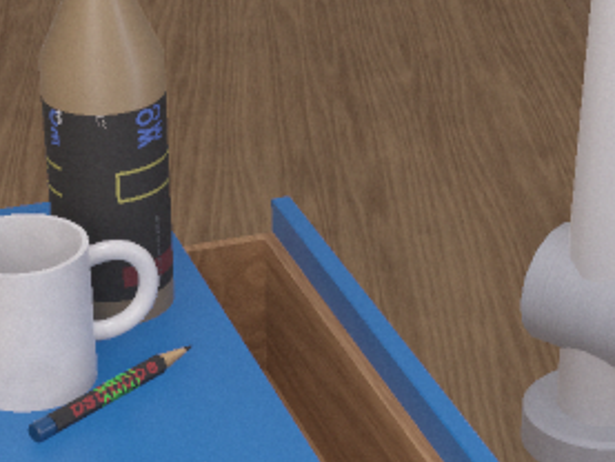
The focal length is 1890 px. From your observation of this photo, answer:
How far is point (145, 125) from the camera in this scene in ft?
3.149

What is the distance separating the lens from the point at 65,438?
90.4 cm

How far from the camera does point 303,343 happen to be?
3.685 feet

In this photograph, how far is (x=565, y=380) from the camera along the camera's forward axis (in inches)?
53.50

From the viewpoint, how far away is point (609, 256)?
129.6cm

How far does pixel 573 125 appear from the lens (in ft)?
6.280

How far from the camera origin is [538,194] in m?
1.774

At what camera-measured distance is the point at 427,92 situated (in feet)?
6.543
